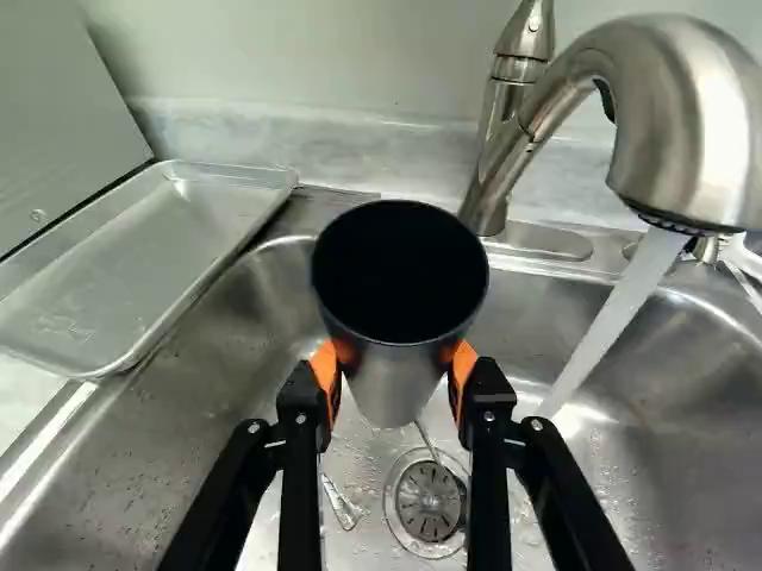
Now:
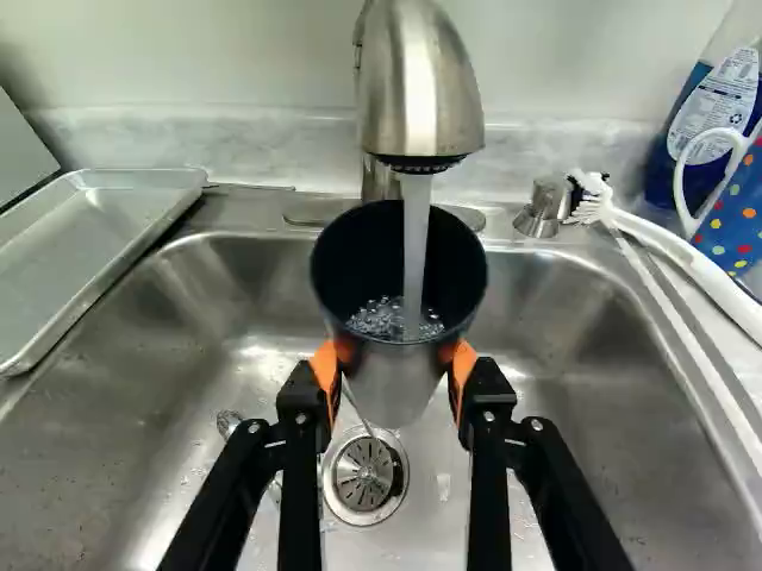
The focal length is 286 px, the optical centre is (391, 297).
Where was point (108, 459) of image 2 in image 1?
[187, 456]
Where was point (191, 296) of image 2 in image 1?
[272, 297]
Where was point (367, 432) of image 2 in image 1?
[431, 456]
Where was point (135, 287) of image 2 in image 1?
[228, 283]
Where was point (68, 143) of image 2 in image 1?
[162, 132]
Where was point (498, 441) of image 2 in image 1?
on the gripper
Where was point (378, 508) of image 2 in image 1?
[443, 540]
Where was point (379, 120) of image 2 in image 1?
[665, 165]
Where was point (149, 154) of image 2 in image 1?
[241, 150]
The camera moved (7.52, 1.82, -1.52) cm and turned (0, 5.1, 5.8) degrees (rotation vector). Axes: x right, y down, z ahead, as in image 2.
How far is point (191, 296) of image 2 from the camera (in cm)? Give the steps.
Match in image 1: (272, 297)
Lens distortion: small
Without the rotation = (272, 297) rotated by (0, -5.1, -5.8) degrees = (242, 311)
Disparity in x = 242 - 191 = 51 px
Pixels from centre = 242 - 391 = -149 px
Depth = (focal length × move right - pixels from centre × move ahead) / disparity = (286 × 7.52 - (-149) × (-1.52)) / 51 = (2150.72 - 226.48) / 51 = 1924.24 / 51 = 37.7 cm
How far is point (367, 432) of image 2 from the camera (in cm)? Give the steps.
Match in image 1: (431, 456)
Lens distortion: small
Without the rotation = (431, 456) rotated by (0, -5.1, -5.8) degrees = (421, 451)
Disparity in x = 421 - 367 = 54 px
Pixels from centre = 421 - 391 = 30 px
Depth = (focal length × move right - pixels from centre × move ahead) / disparity = (286 × 7.52 - 30 × (-1.52)) / 54 = (2150.72 - (-45.6)) / 54 = 2196.32 / 54 = 40.7 cm
